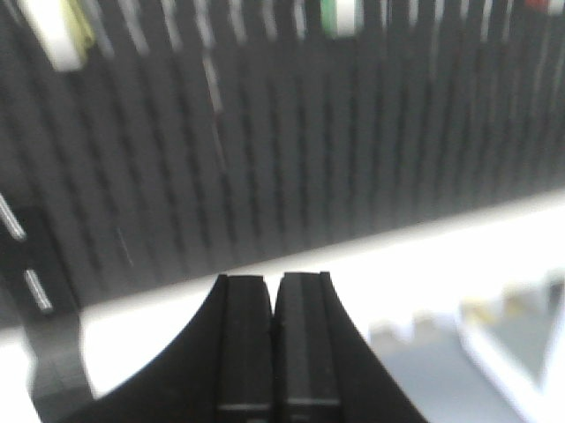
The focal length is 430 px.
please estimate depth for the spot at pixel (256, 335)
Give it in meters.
around 0.086 meters

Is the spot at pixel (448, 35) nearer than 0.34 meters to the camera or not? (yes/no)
yes

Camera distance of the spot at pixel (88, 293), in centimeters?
around 25.5 centimeters

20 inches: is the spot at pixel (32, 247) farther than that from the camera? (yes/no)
no

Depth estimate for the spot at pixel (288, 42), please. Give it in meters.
around 0.224 meters

